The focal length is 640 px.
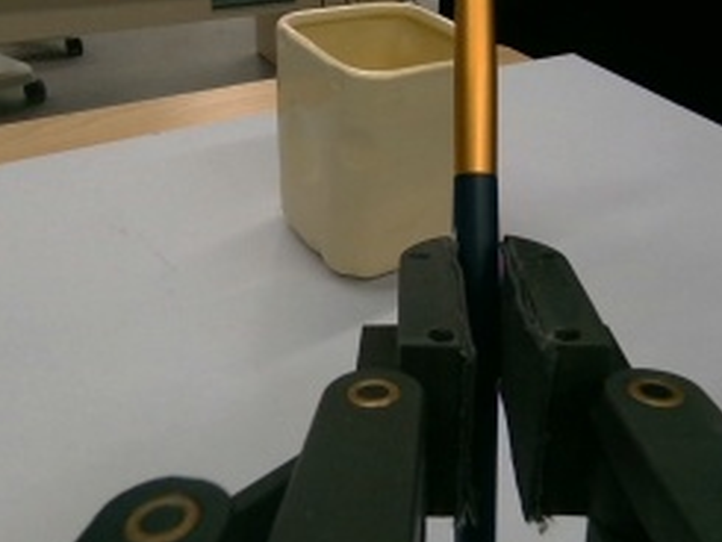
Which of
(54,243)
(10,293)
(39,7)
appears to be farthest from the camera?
(39,7)

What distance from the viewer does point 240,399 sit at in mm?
258

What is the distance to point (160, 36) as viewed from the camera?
215.5cm

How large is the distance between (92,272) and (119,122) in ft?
0.65

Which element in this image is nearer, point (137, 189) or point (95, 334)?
point (95, 334)

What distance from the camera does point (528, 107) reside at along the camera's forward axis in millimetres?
497

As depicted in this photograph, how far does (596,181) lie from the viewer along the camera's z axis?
410mm

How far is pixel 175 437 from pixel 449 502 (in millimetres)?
186

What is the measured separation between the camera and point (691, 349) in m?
0.29

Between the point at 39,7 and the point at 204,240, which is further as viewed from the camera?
the point at 39,7

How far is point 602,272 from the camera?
0.33m

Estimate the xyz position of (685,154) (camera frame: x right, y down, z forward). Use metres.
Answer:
(0.239, -0.086, 0.449)

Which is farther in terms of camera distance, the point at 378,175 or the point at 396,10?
the point at 396,10

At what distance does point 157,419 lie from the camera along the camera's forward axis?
0.819 ft

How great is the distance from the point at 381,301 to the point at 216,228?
10.2 cm

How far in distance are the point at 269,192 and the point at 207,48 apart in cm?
189.7

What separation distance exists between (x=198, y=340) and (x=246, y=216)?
95 mm

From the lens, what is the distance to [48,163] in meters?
0.39

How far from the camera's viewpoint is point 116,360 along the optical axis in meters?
0.27

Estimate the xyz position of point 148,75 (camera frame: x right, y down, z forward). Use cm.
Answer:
(-61.8, -57.7, 190.8)

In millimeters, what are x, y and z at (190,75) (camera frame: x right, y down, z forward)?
(-505, -586, 1929)

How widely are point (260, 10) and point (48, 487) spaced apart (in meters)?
1.44

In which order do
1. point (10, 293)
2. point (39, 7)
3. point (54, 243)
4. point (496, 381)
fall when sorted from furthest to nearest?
point (39, 7) > point (54, 243) > point (10, 293) > point (496, 381)
